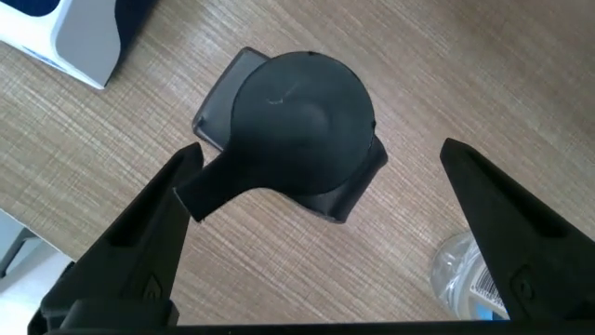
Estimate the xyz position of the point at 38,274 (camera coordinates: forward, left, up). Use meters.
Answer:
(0.647, 0.552, -0.233)

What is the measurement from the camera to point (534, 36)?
0.227 metres

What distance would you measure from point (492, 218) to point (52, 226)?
234 millimetres

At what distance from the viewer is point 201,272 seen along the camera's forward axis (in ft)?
0.647

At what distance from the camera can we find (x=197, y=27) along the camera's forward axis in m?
0.199

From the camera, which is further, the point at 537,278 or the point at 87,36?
the point at 87,36

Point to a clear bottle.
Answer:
(458, 277)

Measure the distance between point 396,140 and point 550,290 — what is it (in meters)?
0.150

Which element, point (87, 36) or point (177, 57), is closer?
point (87, 36)

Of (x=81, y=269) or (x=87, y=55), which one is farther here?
(x=87, y=55)

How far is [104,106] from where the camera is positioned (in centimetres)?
19.3

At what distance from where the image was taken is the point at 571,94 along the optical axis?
22.8cm

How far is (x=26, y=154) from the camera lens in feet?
0.615

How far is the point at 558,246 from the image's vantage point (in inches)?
2.86

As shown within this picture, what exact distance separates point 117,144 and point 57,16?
0.078 metres

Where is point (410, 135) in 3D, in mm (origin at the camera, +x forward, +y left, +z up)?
(214, -80, 22)

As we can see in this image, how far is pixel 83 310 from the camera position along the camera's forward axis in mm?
59

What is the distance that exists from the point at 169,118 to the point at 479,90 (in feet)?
0.715
